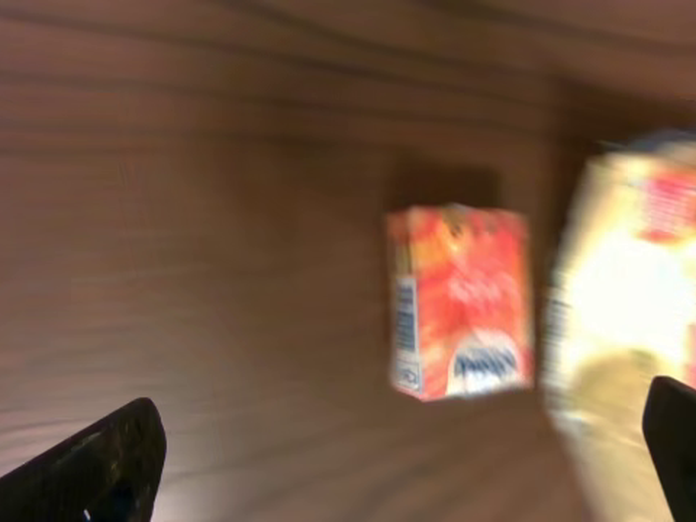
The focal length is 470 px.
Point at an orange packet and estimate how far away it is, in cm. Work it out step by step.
Position in the image: (458, 270)
Endpoints: (457, 206), (463, 394)
Apparent size = sqrt((463 - 457)^2 + (394 - 206)^2) = 188 px
Real size: about 7.7 cm
Distance = focal length * real size / apparent size = 470 * 7.7 / 188 = 19.2 cm
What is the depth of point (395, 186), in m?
0.21
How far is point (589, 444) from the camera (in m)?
0.22
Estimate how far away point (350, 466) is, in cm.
21.0
